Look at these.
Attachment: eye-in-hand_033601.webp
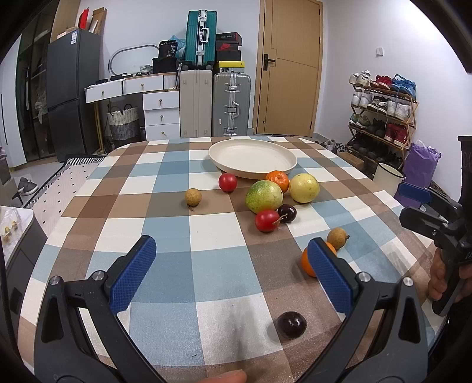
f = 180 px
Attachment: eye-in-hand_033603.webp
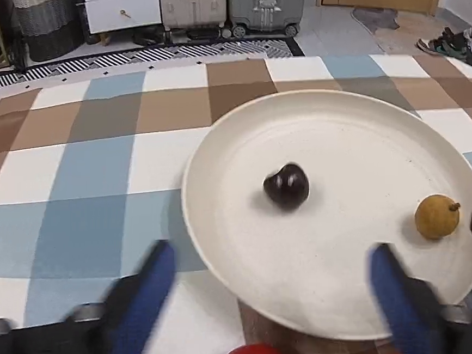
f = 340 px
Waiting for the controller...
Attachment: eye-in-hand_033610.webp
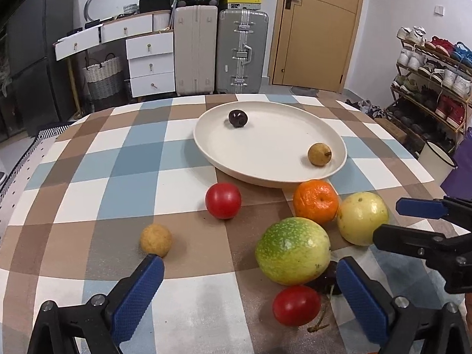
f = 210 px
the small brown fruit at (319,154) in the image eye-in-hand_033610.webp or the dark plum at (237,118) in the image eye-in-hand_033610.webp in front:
The small brown fruit.
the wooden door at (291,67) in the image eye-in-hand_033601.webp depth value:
73.6 inches.
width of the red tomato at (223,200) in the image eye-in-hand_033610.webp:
1.2 inches.
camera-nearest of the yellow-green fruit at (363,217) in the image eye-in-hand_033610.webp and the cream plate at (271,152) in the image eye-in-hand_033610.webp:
The yellow-green fruit.
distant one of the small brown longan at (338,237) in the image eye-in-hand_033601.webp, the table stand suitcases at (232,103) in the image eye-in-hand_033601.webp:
The table stand suitcases.
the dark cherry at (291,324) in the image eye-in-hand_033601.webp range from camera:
4.1 inches.
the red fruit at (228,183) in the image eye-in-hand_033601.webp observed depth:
11.4 inches.
